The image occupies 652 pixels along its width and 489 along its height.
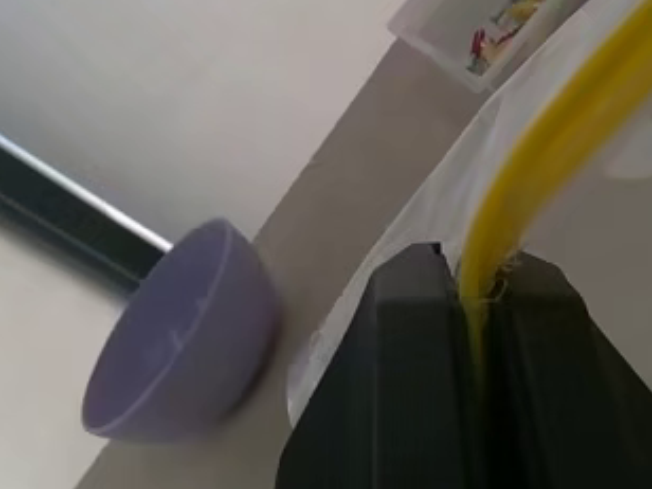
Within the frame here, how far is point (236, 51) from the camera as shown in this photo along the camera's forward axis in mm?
818

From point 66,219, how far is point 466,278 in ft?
2.545

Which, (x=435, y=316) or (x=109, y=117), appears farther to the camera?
(x=109, y=117)

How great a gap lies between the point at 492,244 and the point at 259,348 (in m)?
0.399

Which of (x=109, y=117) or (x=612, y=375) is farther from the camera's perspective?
(x=109, y=117)

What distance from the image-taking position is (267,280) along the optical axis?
502mm

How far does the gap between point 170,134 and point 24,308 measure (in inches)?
8.52

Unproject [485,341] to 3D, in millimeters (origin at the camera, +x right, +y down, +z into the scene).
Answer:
(15, 9, 77)

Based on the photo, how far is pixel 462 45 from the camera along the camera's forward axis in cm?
46.7

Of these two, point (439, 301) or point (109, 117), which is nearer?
point (439, 301)

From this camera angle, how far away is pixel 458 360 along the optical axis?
0.071m

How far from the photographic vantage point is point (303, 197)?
58.2 cm

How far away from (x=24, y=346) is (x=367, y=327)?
0.808 metres

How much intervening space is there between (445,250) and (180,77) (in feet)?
2.521

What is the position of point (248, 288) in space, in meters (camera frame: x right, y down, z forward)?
(-0.042, 0.024, 0.473)

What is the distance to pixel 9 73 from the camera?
79.0 cm

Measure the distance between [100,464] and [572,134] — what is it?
59.5cm

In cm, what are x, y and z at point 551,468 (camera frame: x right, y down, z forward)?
(1.7, 1.7, 6.2)

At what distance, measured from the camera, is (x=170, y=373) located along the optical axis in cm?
44.0

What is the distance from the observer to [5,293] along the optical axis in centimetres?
81.0

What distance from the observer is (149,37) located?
0.799m
